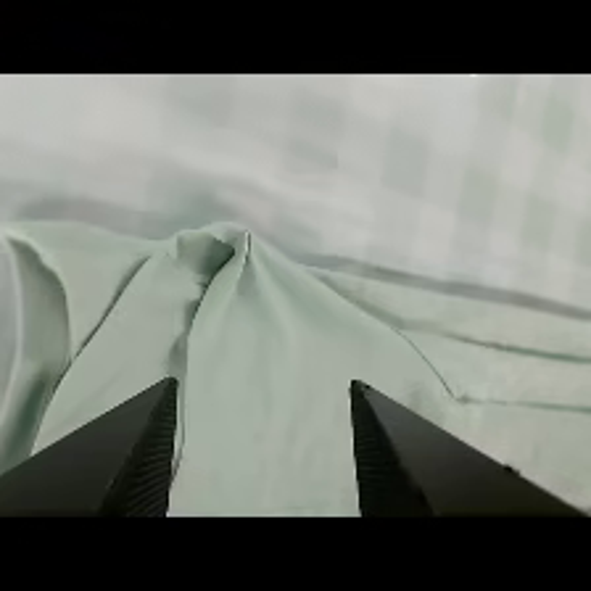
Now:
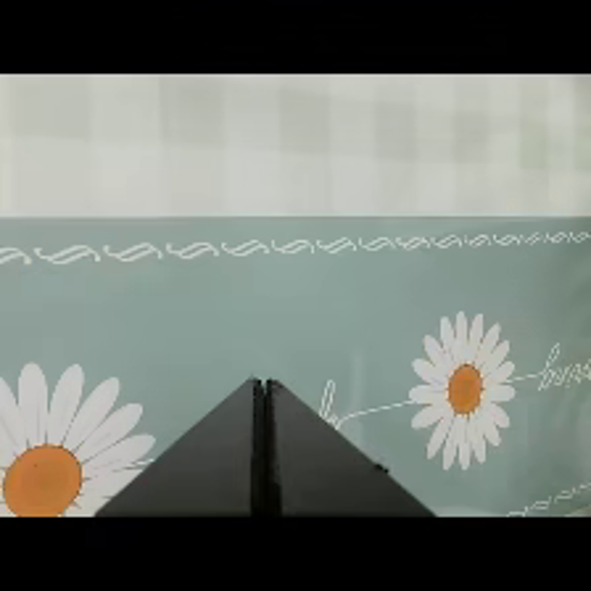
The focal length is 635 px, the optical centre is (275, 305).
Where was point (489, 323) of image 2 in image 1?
out of view
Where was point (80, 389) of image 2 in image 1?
out of view
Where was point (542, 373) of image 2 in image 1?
out of view
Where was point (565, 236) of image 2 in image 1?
out of view
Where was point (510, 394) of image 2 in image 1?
out of view
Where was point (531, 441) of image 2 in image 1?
out of view
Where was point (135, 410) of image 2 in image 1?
out of view
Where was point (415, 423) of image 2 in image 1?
out of view
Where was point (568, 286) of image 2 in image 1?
out of view
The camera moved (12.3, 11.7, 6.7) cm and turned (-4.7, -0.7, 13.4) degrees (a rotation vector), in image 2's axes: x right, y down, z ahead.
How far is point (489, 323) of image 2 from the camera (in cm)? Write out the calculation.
In image 1: out of view, so can't triangulate
Depth ≈ 49.0 cm
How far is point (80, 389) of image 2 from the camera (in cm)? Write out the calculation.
In image 1: out of view, so can't triangulate
Depth ≈ 32.2 cm
